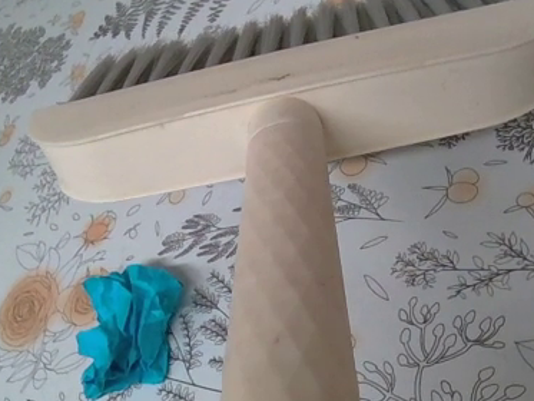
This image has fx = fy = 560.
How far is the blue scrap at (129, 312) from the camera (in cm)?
23.4
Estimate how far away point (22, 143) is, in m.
0.35
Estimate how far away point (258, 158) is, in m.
0.13
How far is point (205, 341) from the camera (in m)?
0.23
